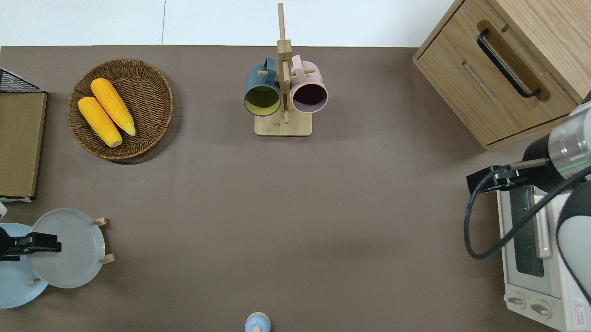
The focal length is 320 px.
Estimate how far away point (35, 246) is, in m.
0.60
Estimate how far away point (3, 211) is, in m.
0.54
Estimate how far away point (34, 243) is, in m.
0.60
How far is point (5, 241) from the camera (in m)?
0.57
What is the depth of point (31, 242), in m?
0.60
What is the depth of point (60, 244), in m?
0.68
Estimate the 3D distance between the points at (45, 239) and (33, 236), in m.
0.03
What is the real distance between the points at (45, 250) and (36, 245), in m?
0.05
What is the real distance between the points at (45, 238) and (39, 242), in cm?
1.5
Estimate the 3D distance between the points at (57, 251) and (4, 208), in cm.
18.4
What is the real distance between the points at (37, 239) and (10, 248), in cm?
4.1
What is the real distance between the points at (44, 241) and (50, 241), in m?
0.02
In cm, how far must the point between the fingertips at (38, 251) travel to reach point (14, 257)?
4.2
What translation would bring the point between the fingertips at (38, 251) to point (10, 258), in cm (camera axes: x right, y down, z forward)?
-3.8, 0.8, -2.5
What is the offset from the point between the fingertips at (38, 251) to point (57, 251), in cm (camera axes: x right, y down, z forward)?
4.8, -0.3, -0.9
